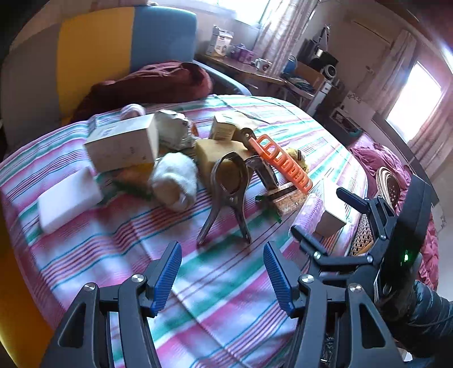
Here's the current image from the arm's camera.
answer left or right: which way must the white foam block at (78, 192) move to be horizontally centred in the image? right
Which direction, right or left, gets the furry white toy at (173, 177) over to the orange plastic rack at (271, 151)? right
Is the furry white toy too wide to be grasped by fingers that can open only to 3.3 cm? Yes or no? yes
